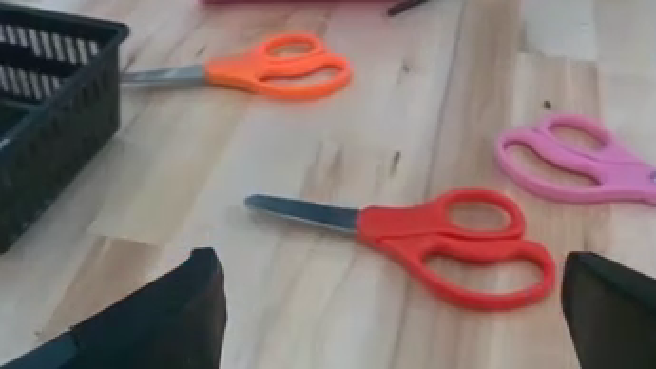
In the gripper's forward direction, the gap from the tips to the orange scissors at (289, 56) measures 25.2 cm.
Centering the tool tip on the pink scissors at (632, 179) calls for a sideways translation of 11.1 cm right.
Lining my fingers up with the orange scissors at (289, 56) takes a sideways move of 4.5 cm left.
Along the gripper's pointing direction, the pink scissors at (632, 179) lies ahead of the fingertips by 15.2 cm.
